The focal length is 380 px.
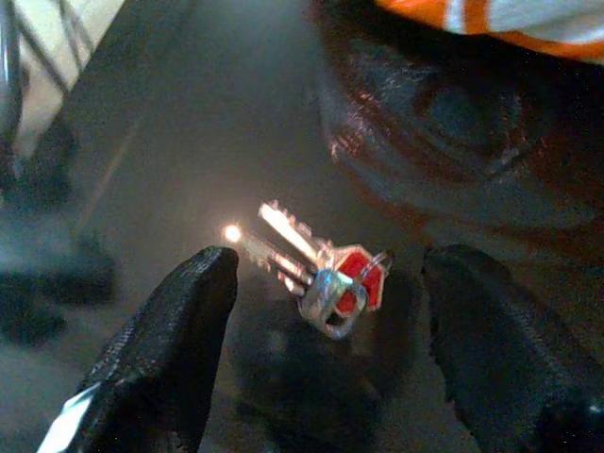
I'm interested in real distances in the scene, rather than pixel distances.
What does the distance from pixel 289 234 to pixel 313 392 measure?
0.054m

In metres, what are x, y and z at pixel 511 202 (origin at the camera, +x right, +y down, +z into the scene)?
(0.083, -0.009, 0.149)

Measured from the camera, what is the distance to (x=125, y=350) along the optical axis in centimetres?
6.2

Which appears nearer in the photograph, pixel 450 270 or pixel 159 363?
pixel 159 363

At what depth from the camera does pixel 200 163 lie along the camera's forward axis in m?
0.157

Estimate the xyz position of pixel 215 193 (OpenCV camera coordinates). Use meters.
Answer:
(-0.034, -0.012, 0.153)

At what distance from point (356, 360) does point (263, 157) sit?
0.281 feet

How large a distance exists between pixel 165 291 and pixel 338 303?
5.4cm

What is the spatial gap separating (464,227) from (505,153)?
3.8cm

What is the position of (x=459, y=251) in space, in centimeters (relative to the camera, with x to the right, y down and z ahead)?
(3.7, 0.6, 8.8)

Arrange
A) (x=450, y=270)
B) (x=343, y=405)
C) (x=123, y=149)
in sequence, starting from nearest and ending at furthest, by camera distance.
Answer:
(x=450, y=270) → (x=343, y=405) → (x=123, y=149)

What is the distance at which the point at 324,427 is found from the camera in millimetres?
125

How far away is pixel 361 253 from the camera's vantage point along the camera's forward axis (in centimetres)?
11.8

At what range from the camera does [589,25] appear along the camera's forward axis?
123 mm

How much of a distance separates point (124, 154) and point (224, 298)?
103 mm

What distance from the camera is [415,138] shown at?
0.160 m

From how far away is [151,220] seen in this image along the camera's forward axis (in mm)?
151

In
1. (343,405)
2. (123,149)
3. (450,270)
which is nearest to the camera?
(450,270)

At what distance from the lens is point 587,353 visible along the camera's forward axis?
60 mm

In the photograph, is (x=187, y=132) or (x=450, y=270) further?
(x=187, y=132)

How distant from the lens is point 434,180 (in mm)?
153

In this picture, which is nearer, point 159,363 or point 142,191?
point 159,363

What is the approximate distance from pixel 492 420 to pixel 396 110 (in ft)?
0.418
